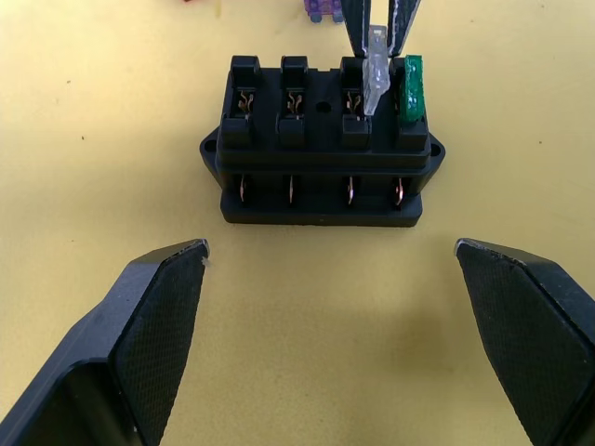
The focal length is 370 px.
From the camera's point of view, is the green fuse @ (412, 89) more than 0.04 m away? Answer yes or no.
yes

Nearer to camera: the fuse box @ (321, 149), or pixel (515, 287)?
pixel (515, 287)

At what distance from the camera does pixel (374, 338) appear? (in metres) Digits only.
0.100

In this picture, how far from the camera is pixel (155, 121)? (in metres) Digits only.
0.139

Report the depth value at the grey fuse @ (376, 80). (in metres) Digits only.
0.089

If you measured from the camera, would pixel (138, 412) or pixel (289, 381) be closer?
pixel (138, 412)

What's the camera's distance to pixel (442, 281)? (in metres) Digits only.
0.107

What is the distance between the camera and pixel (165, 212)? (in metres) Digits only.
0.121

